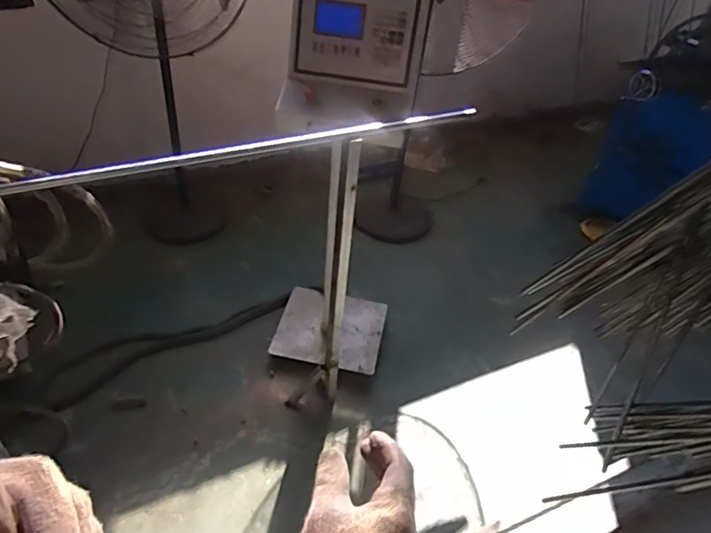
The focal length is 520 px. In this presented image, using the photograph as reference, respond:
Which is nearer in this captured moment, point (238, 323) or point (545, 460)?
point (545, 460)

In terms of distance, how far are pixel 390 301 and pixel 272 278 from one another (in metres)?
0.52

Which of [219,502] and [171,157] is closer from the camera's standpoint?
[171,157]

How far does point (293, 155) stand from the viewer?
102.05 inches

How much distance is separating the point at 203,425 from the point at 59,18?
149.8cm

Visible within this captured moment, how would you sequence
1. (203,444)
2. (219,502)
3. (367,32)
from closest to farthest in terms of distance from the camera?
(367,32), (219,502), (203,444)

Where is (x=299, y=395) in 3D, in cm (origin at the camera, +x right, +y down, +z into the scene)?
(-19.1, 43.7, 176.9)

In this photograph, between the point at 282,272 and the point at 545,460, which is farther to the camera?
the point at 282,272

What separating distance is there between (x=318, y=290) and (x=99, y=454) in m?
0.97

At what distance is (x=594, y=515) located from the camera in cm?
156.6

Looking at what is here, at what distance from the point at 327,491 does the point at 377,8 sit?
1.22 m

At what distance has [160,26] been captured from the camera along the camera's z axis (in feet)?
6.13

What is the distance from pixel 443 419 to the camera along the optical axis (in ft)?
5.94

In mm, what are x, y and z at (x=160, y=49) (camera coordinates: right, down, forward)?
(-729, -810, 1931)

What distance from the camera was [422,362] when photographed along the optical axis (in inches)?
82.40

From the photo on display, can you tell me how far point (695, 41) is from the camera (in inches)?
86.19

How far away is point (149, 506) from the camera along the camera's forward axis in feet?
5.02

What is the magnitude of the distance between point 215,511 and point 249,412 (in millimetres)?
337

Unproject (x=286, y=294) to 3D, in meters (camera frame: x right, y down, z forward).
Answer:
(-0.286, 0.118, 2.154)

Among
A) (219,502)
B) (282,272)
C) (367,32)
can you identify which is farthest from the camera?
(282,272)

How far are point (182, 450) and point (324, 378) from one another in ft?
1.67

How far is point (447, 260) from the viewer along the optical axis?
8.098ft

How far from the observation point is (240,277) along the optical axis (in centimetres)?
225.9
